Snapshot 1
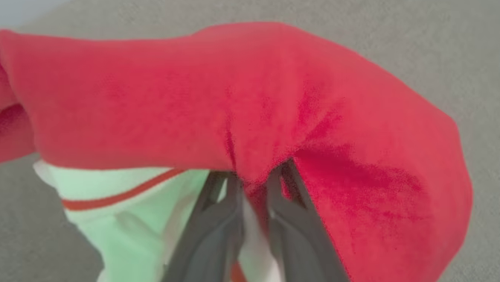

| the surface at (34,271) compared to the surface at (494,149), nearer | The surface at (34,271) |
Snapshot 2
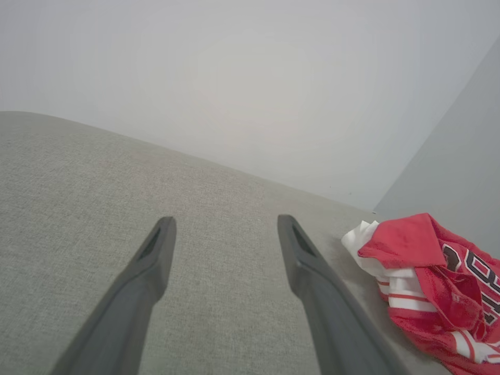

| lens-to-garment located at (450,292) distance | 25.1 centimetres |
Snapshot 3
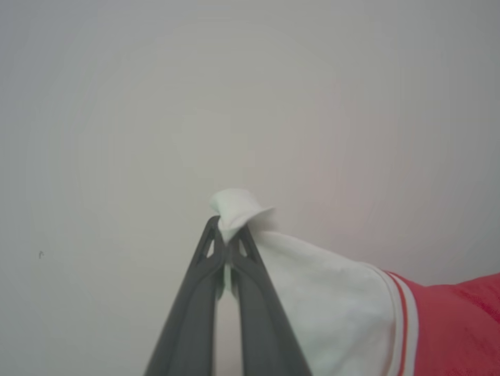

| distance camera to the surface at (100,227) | 25.7 centimetres |
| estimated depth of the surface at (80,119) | 24.5 centimetres |
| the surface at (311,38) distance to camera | 26.4 centimetres |
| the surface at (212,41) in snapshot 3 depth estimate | 25.4 centimetres |
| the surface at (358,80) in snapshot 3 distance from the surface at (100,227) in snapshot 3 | 29.3 centimetres |
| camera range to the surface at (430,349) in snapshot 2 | 23.8 centimetres |
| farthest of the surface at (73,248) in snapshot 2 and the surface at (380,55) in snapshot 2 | The surface at (380,55) in snapshot 2 |
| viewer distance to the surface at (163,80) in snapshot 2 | 53.6 centimetres |
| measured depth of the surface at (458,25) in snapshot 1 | 35.1 centimetres |
